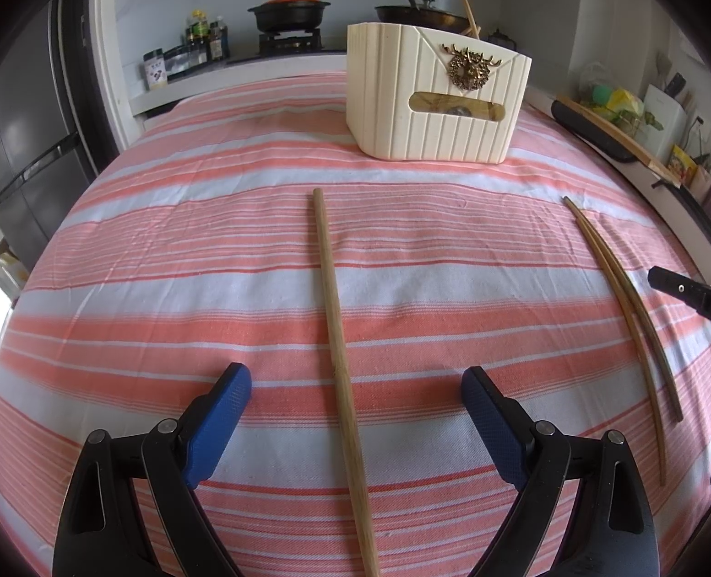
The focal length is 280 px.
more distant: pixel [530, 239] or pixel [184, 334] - Pixel [530, 239]
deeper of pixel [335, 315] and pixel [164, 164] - Pixel [164, 164]
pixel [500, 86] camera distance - 0.18 m
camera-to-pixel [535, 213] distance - 0.20 m
